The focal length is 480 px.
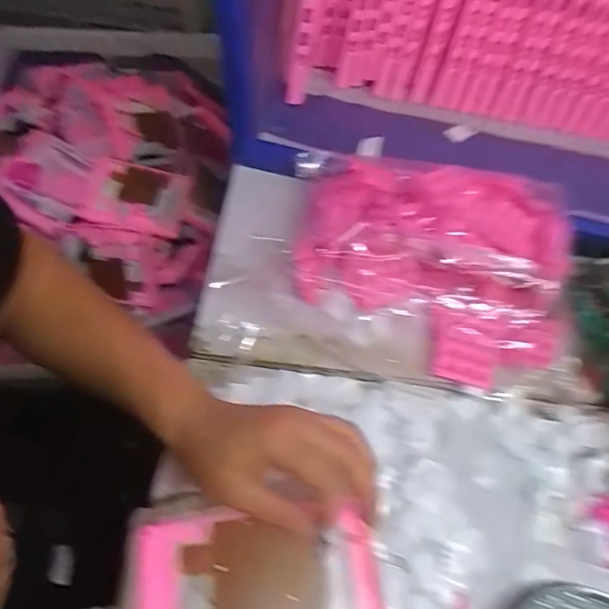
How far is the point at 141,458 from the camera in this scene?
18.04 inches

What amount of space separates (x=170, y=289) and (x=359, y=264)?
0.49 metres

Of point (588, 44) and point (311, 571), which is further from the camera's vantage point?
point (588, 44)

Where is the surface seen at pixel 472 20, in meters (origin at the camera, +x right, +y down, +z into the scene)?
(0.180, -0.305, 0.513)

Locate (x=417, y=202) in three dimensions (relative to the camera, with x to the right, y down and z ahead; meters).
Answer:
(0.106, -0.096, 0.450)

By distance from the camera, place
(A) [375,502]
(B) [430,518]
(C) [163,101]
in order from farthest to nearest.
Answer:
1. (C) [163,101]
2. (B) [430,518]
3. (A) [375,502]

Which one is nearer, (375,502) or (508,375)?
(375,502)

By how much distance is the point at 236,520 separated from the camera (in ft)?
1.16

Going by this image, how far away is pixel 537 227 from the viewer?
0.44 m

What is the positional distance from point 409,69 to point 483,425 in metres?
0.42

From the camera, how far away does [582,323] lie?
451 mm

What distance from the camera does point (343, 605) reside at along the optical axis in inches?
13.19

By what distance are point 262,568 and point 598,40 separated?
0.59 m

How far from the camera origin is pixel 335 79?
623mm

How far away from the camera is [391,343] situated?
45.2 cm

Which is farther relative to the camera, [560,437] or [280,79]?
[280,79]

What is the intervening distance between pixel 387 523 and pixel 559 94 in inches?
19.65

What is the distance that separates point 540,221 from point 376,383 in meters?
0.21

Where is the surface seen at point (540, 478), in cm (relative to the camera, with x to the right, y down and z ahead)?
(20.3, 15.0, 41.3)

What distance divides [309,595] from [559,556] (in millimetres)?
204

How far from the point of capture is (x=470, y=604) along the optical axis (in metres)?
0.37

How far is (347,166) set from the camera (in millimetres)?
489

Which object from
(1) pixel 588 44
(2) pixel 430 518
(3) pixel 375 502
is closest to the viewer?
(3) pixel 375 502
